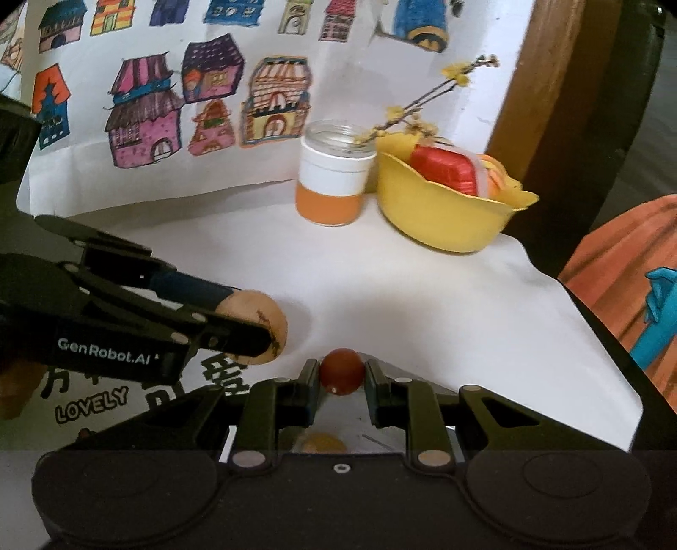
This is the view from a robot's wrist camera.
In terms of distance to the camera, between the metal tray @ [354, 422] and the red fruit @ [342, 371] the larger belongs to the metal tray.
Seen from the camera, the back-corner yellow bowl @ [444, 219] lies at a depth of 32 cm.
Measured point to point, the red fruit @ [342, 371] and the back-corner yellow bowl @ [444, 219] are 24 cm apart.
